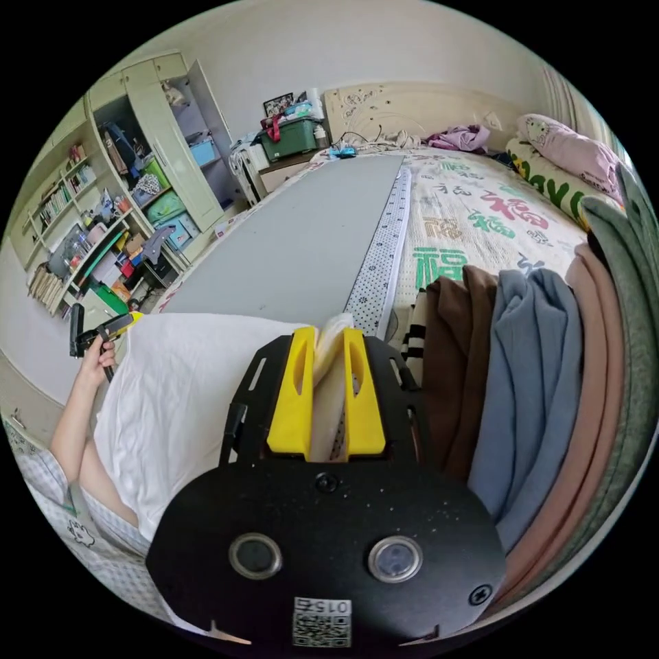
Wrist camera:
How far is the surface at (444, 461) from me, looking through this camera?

127 millimeters

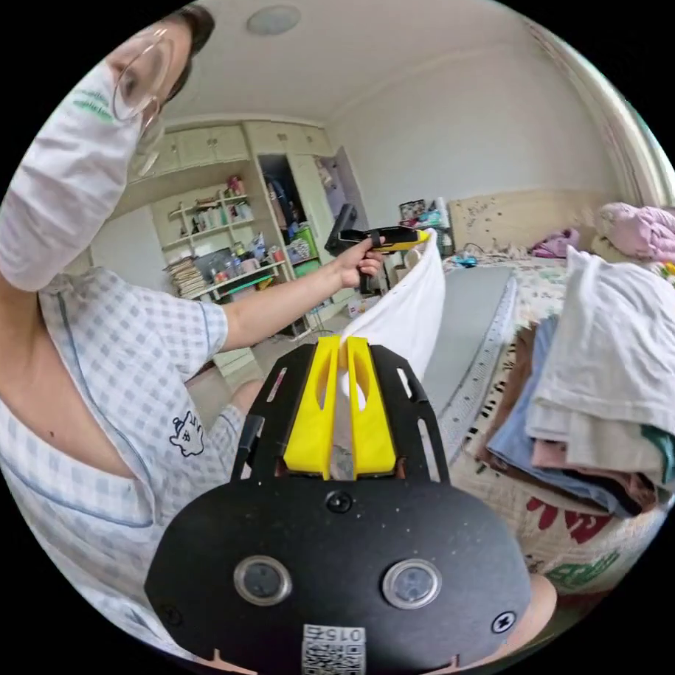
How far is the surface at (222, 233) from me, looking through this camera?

2409 millimeters

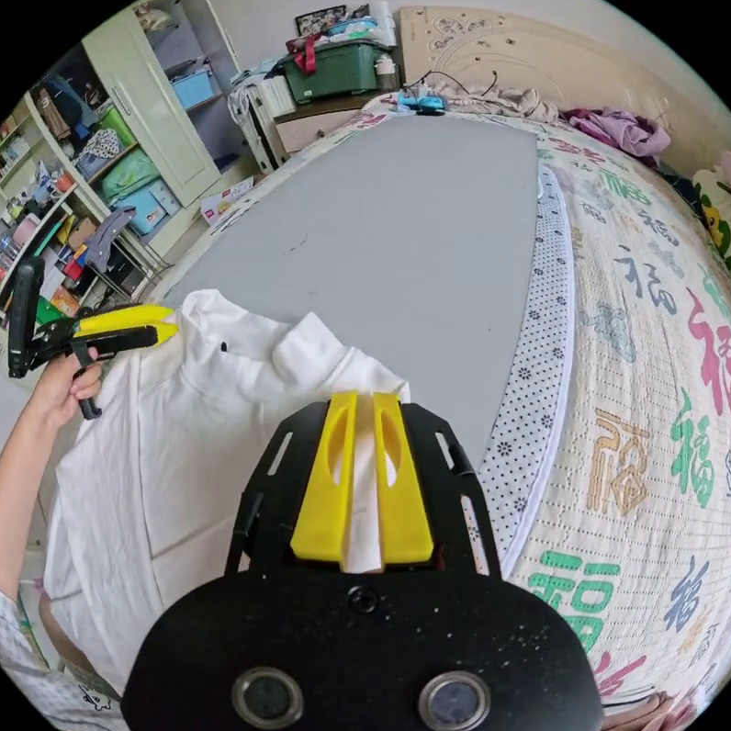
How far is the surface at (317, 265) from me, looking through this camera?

303 millimeters

